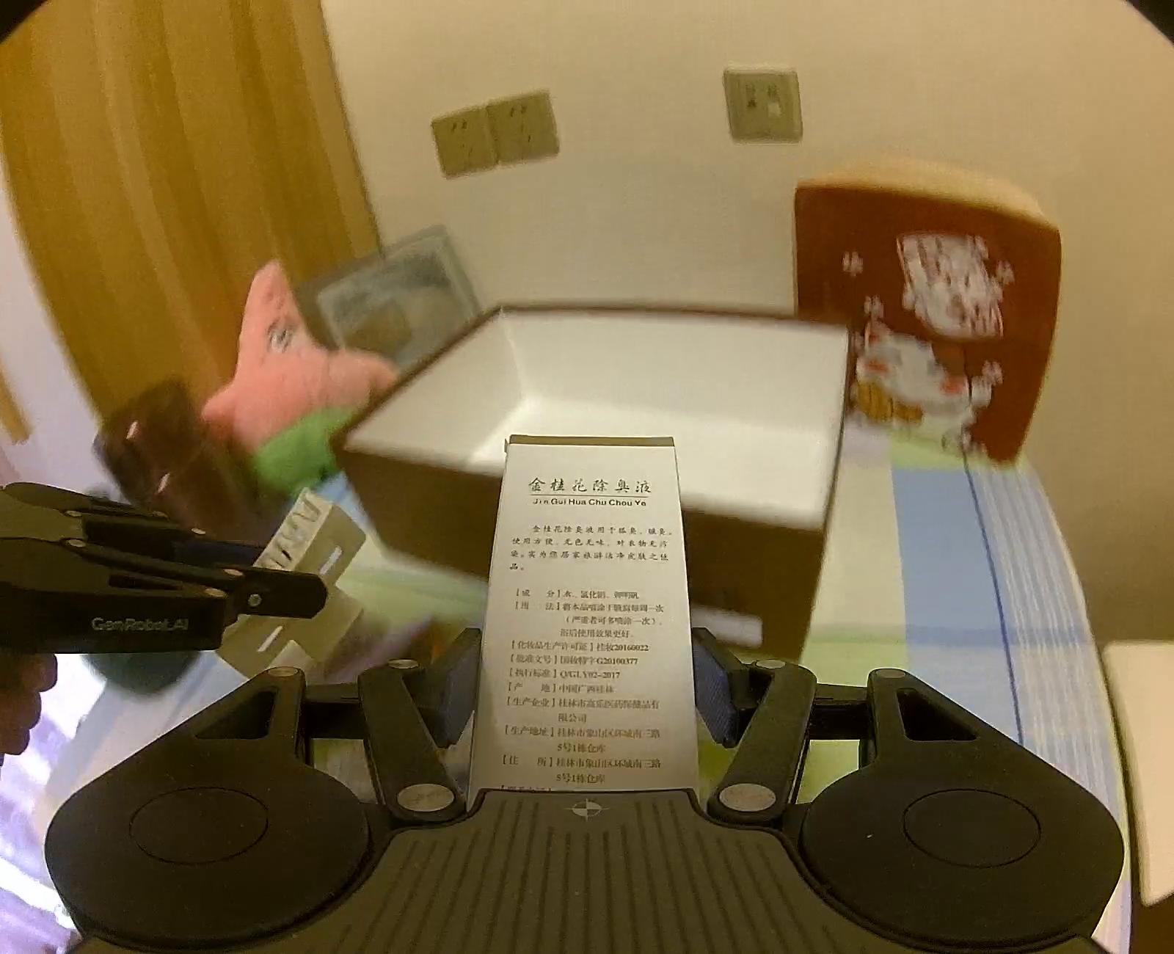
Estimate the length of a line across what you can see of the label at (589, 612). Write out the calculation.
Real span ≈ 4.9 cm
Edge pixels: (486, 617), (687, 609)
Span in the image = sqrt((687 - 486)^2 + (617 - 609)^2) = 201 px
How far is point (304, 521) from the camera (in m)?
0.22
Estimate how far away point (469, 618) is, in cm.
38.0
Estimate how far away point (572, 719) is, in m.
0.12
